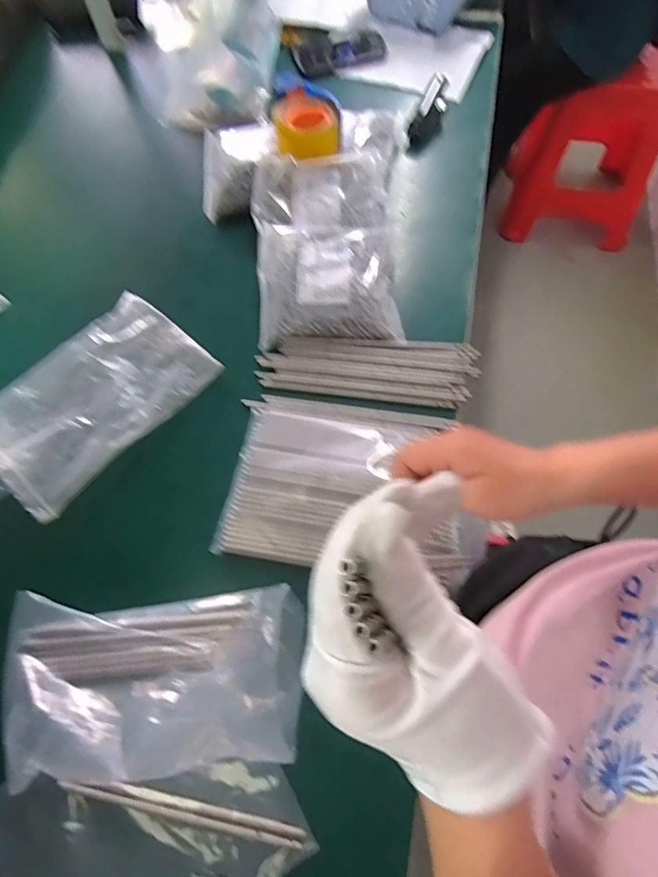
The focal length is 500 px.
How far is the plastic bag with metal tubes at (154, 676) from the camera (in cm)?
50.7
